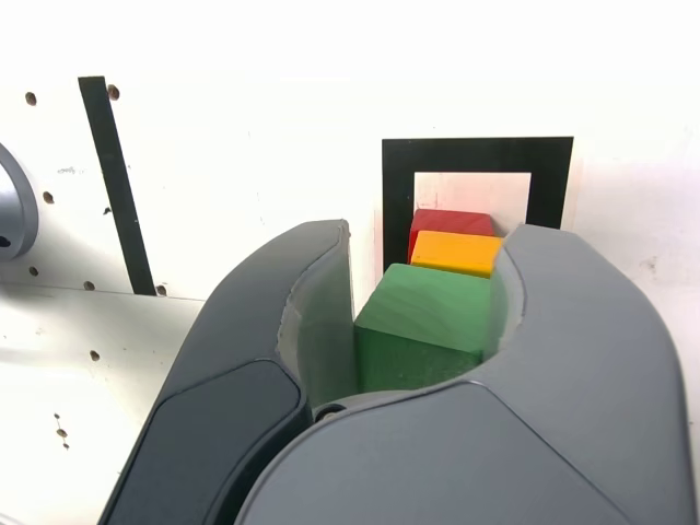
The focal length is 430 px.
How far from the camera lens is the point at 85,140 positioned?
279 millimetres

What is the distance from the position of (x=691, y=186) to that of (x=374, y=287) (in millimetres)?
174

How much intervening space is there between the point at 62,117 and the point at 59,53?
0.039 meters

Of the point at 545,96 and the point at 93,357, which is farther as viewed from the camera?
the point at 93,357

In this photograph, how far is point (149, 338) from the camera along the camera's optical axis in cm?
33.2

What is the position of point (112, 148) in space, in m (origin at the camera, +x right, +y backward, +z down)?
(-0.153, -0.277, -0.075)

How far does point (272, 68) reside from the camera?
0.772 feet

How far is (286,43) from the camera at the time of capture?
229 mm

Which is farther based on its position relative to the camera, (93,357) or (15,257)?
(93,357)

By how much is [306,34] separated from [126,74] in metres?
0.117

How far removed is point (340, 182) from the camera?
0.821 feet

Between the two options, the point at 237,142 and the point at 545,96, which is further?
the point at 237,142

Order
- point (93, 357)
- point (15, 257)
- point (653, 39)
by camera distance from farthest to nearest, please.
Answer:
point (93, 357)
point (15, 257)
point (653, 39)

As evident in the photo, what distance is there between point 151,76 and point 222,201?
0.084 meters

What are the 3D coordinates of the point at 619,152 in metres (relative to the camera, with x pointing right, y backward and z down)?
(0.137, -0.212, -0.055)

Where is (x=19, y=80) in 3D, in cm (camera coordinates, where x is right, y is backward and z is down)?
(-21.3, -27.5, -11.9)

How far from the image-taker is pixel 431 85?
220 millimetres

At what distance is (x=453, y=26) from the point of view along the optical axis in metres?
0.208

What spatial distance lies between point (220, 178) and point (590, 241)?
21.8 cm

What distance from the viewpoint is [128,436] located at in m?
0.384

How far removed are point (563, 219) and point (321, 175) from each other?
0.137 metres

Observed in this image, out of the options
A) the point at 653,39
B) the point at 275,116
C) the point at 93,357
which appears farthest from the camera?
the point at 93,357

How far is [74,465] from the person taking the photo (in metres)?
0.420
